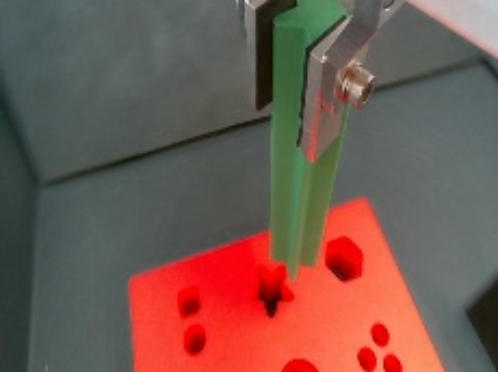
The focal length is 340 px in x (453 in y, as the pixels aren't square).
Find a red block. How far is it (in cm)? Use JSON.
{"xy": [221, 329], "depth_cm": 27.3}
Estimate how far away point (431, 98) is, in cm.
48.7
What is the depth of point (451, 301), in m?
0.344
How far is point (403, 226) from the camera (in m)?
0.385
